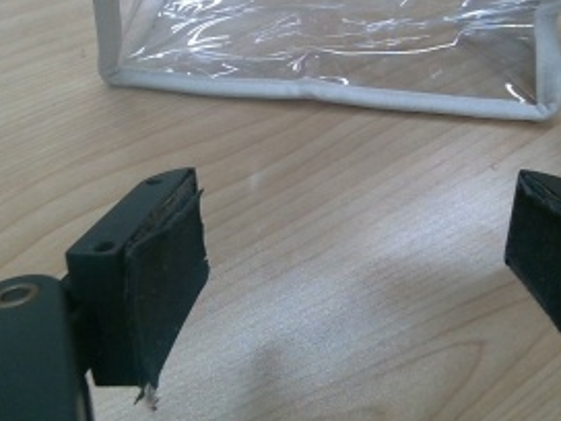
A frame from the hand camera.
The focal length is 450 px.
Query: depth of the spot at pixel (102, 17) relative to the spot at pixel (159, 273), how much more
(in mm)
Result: 104mm
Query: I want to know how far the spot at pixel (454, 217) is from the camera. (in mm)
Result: 166mm
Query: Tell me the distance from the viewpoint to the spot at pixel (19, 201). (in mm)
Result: 189mm
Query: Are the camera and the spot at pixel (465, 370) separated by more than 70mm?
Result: Yes
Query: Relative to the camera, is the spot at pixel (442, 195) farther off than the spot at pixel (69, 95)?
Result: No
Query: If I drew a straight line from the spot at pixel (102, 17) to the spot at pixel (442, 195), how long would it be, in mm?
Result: 157mm
